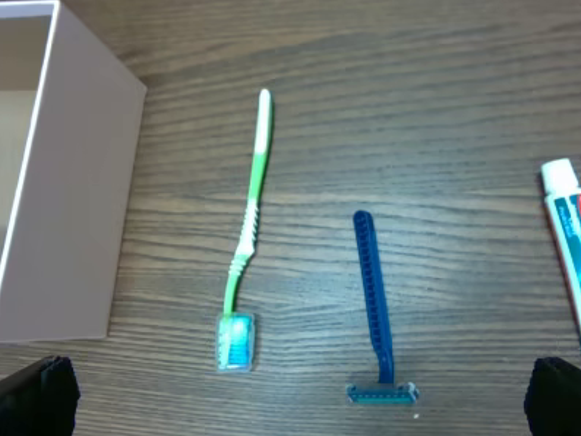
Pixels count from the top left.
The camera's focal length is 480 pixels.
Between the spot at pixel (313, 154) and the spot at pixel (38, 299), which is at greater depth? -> That would be the spot at pixel (313, 154).
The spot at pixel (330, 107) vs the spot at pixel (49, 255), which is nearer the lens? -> The spot at pixel (49, 255) is closest.
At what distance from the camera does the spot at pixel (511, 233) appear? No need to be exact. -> I'd estimate 0.29 metres.
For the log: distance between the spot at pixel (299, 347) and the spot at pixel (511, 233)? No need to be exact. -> They're about 0.15 metres apart.
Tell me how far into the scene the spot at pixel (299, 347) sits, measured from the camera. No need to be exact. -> Roughly 0.30 metres.
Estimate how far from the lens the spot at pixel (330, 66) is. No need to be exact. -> 0.34 metres, roughly.
